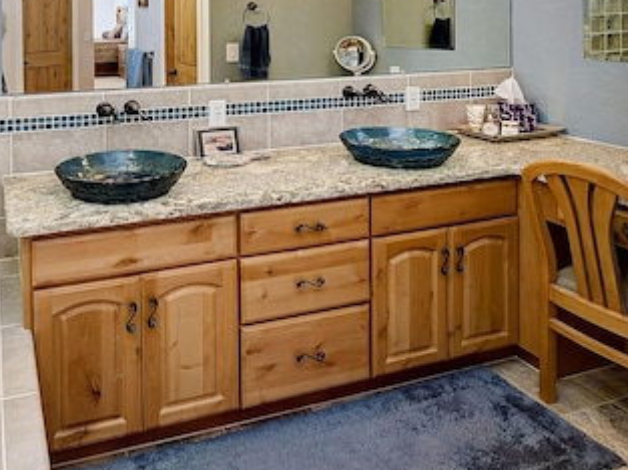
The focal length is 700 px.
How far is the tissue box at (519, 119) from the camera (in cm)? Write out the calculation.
Edges: (498, 116), (538, 116)
Actual size ≈ 17.9 cm
Size in the image = 538 - 498 = 40 px
Distance = focal length · actual size / size in the image = 700 · 17.9 / 40 = 313.2 cm
